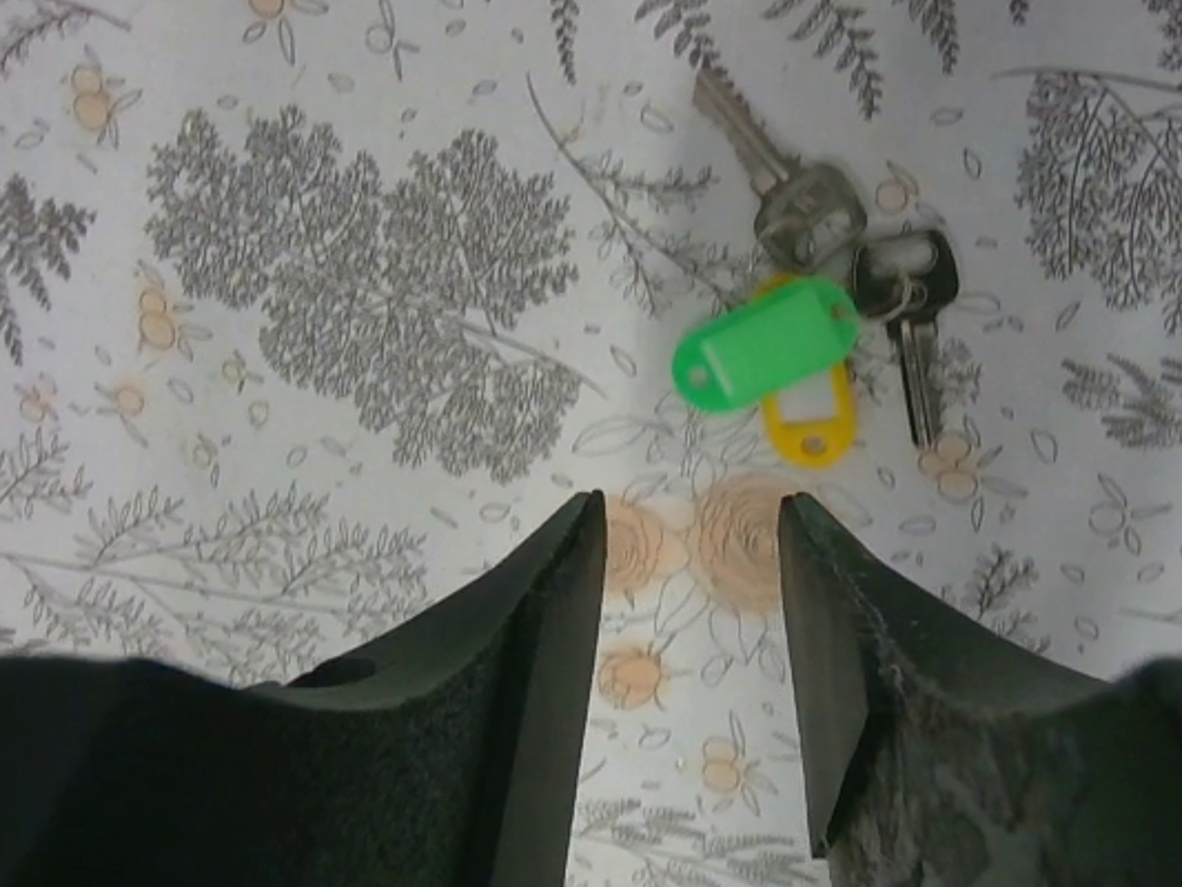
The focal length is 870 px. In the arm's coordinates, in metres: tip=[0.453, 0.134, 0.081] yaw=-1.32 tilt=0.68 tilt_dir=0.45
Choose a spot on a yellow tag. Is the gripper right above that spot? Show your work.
Yellow tag: pixel (814, 440)
Spot straight below the gripper: (744, 414)
Gap right in the picture ≈ 0.018 m
Gap up in the picture ≈ -0.006 m
Picture right, in the arm's axes = (cos(yaw), sin(yaw)) = (cos(-1.32), sin(-1.32)) = (0.248, -0.969)
Picture up, in the arm's axes = (-sin(yaw), cos(yaw)) = (0.969, 0.248)
Move = gap right * picture right + gap up * picture up = 0.018 * (0.248, -0.969) + (-0.006) * (0.969, 0.248) = (-0.001, -0.019) m
New position = tip + move = (0.453, 0.134) + (-0.001, -0.019) = (0.452, 0.115) m
Distance to move = sqrt((-0.001)^2 + (-0.019)^2) = 0.019 m
Lined up (within 0.02 m)? 0.019 < 0.02, so yes
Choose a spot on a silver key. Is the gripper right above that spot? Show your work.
Silver key: pixel (810, 218)
Spot straight below the gripper: (744, 414)
Gap right in the picture ≈ 0.016 m
Gap up in the picture ≈ 0.049 m
Picture right, in the arm's axes = (cos(yaw), sin(yaw)) = (cos(-1.32), sin(-1.32)) = (0.248, -0.969)
Picture up, in the arm's axes = (-sin(yaw), cos(yaw)) = (0.969, 0.248)
Move = gap right * picture right + gap up * picture up = 0.016 * (0.248, -0.969) + 0.049 * (0.969, 0.248) = (0.051, -0.003) m
New position = tip + move = (0.453, 0.134) + (0.051, -0.003) = (0.504, 0.131) m
Distance to move = sqrt(0.051^2 + (-0.003)^2) = 0.051 m
Lined up (within 0.02 m)? 0.051 >= 0.02, so no
